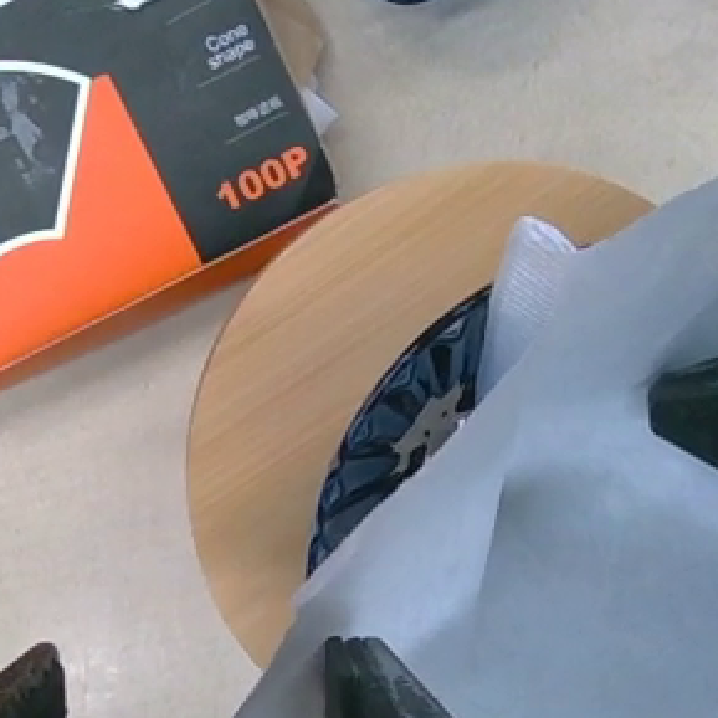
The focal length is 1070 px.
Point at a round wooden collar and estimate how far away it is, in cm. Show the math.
Location: (401, 252)
Edges: (197, 547), (521, 164)
Span in the image = sqrt((521 - 197)^2 + (547 - 164)^2) = 502 px
Physical span: about 9.6 cm
Depth = focal length * physical span / span in the image = 1070 * 9.6 / 502 = 20.5 cm
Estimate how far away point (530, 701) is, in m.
0.172
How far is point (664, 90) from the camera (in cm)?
34.0
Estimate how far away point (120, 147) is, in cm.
27.7
